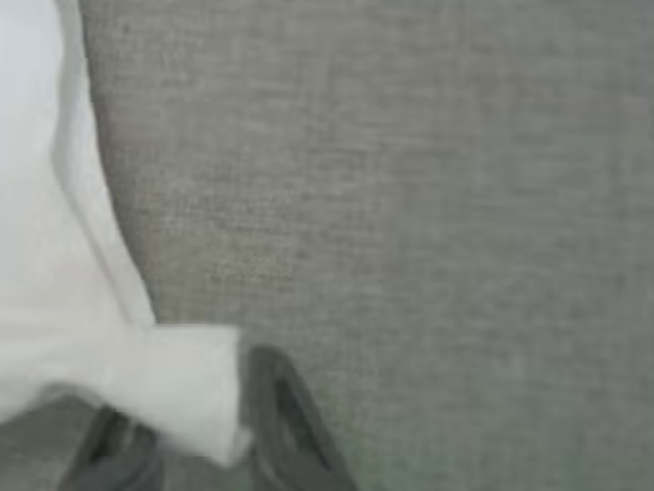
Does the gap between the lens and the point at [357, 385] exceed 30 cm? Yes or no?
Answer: no
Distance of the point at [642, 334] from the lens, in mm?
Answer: The point at [642, 334] appears at a camera distance of 131 mm.
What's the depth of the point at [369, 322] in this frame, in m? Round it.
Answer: The depth of the point at [369, 322] is 0.13 m.
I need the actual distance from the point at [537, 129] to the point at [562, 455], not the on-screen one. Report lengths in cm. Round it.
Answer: The straight-line distance between the point at [537, 129] and the point at [562, 455] is 6 cm.
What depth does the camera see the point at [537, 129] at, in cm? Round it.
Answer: From the lens, the point at [537, 129] is about 14 cm away.
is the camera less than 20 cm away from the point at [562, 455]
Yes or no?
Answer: yes
